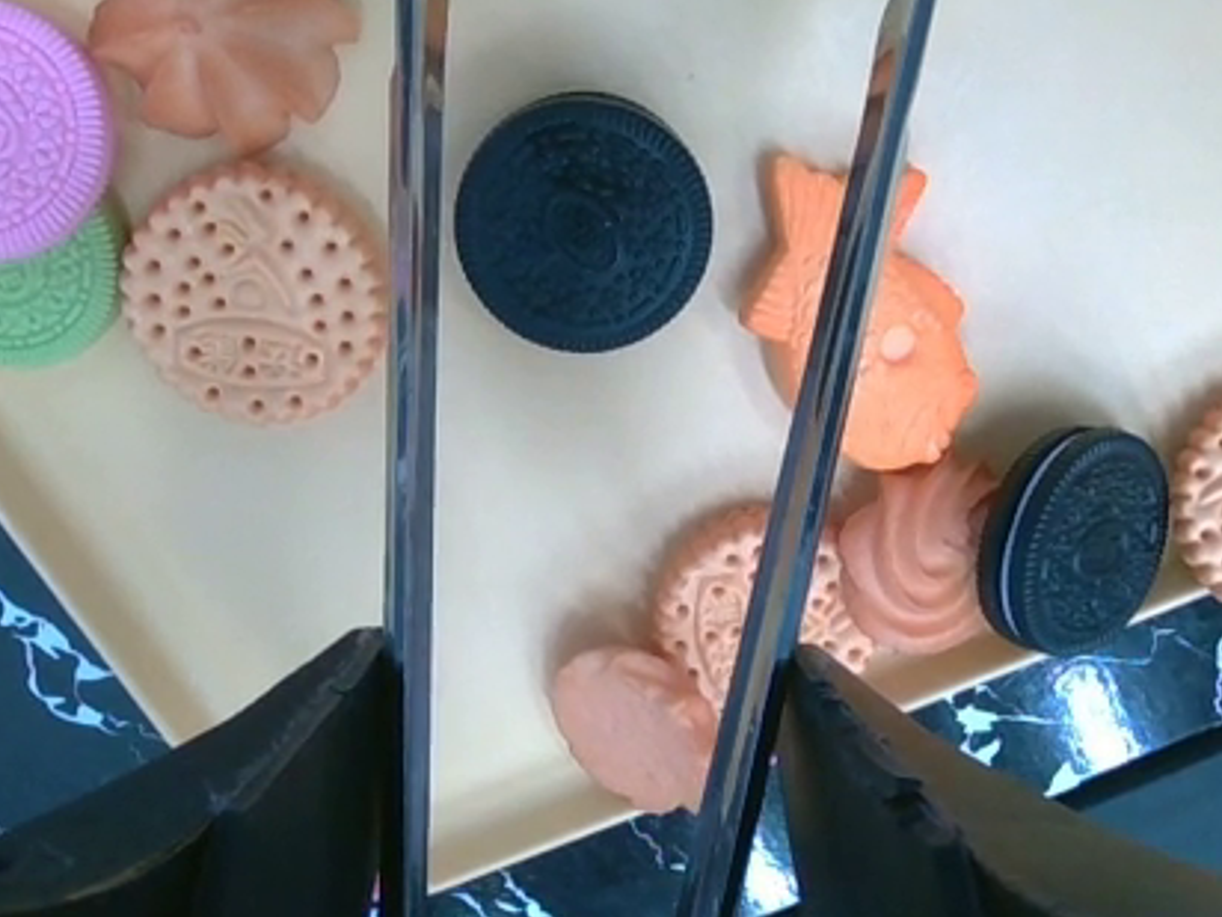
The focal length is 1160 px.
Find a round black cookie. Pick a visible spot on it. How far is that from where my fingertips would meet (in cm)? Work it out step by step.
Where the fingertips would meet: at (588, 669), depth ≈ 14.9 cm
Round black cookie: at (582, 209), depth ≈ 20.4 cm
Forward = object depth − fingertip depth = 20.4 − 14.9 = 5.5 cm
Right of the fingertips ≈ -0.2 cm
Down from the fingertips ≈ -7.4 cm
Distance = √(forward² + right² + down²) = √(5.5² + (-0.2)² + (-7.4)²) = 9.2 cm
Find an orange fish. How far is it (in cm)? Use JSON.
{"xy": [917, 387], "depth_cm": 21.5}
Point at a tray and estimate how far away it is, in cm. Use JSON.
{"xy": [1214, 4], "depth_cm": 20.2}
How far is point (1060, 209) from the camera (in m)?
0.217
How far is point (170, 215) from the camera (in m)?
0.205
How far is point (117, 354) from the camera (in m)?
0.226
